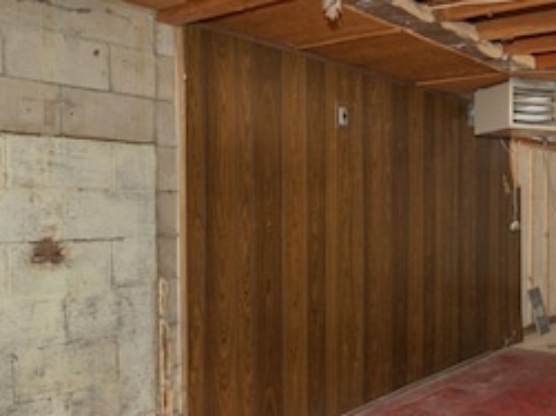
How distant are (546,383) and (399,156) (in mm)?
1997

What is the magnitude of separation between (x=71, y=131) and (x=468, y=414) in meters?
2.76

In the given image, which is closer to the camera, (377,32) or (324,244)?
(377,32)

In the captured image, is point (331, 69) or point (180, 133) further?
point (331, 69)

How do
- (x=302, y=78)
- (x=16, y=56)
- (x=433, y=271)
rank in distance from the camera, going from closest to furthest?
(x=16, y=56) → (x=302, y=78) → (x=433, y=271)

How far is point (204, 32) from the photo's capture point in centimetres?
332

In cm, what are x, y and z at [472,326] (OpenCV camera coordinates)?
(164, 100, 514)

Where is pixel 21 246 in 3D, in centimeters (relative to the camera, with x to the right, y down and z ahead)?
(-94, 16, 275)

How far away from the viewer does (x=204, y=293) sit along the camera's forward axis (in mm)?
3280

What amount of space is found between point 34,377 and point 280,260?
4.38 feet

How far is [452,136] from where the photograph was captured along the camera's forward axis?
489 cm

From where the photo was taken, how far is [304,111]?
3.77 metres

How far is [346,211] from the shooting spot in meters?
4.03

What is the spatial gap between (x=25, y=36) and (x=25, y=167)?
50 cm

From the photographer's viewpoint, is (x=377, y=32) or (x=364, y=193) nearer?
(x=377, y=32)

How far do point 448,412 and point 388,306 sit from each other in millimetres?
817

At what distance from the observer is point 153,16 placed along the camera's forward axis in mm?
3163

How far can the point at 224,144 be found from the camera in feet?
11.1

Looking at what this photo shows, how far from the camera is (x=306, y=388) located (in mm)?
3775

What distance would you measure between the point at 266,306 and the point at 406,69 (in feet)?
5.75

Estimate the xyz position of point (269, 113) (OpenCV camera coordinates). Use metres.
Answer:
(-0.02, -0.51, 3.60)

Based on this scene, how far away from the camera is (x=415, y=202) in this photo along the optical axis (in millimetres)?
4530

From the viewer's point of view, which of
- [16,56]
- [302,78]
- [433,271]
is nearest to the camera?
[16,56]
